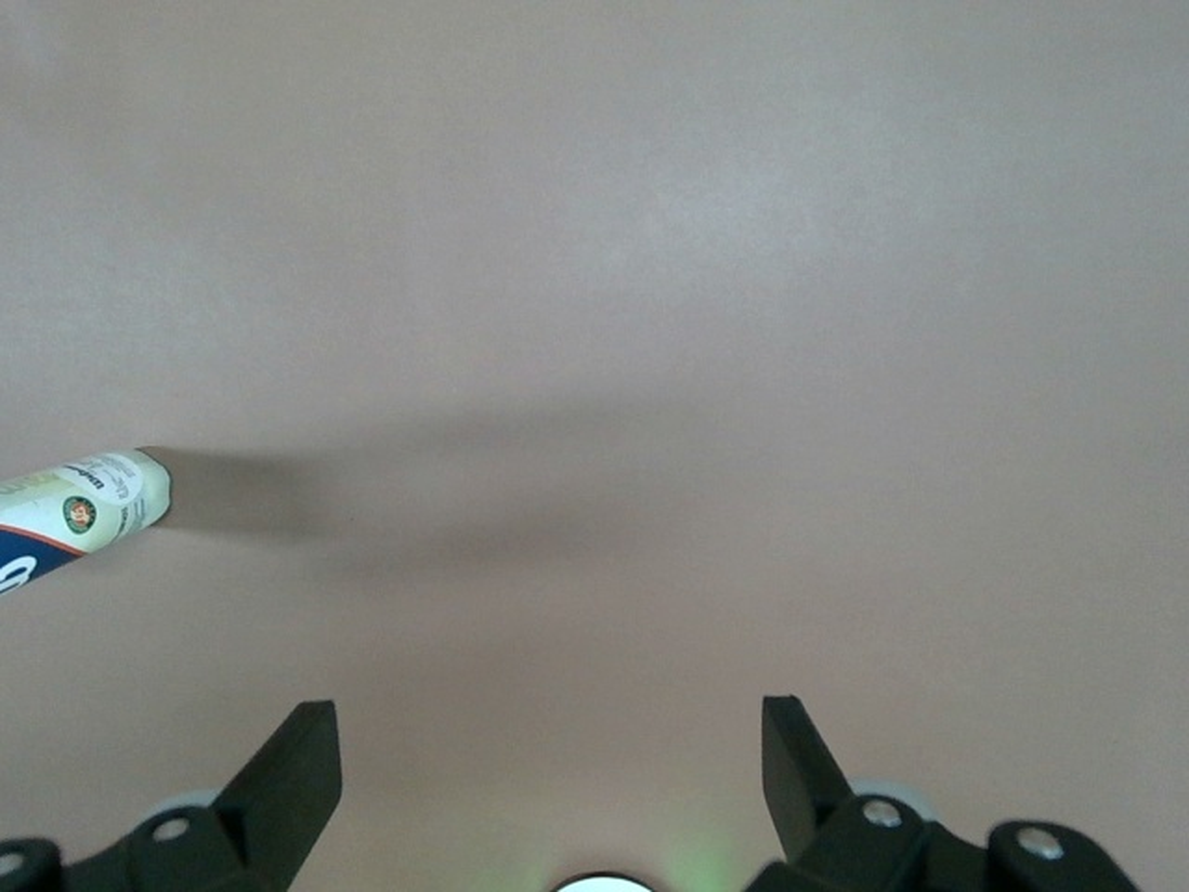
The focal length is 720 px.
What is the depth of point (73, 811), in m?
0.71
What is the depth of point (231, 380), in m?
0.61
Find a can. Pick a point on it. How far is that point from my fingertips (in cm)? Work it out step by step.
Where the fingertips would meet: at (551, 710), depth ≈ 16.4 cm
Can: at (64, 511), depth ≈ 50.4 cm
Ahead = object depth − fingertip depth = 50.4 − 16.4 = 34.0 cm
Right of the fingertips ≈ -36.8 cm
Down from the fingertips ≈ -1.5 cm
Straight-line distance = √(ahead² + right² + down²) = √(34.0² + (-36.8)² + (-1.5)²) = 50.1 cm
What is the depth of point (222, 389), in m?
0.62
